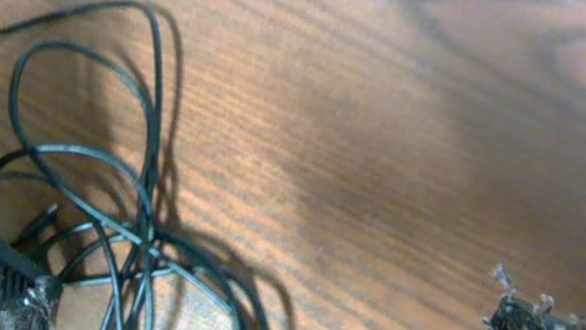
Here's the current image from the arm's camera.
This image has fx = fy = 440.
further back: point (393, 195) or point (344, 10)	point (344, 10)
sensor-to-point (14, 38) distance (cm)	30.7
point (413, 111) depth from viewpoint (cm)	29.0
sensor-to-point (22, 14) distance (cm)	31.4
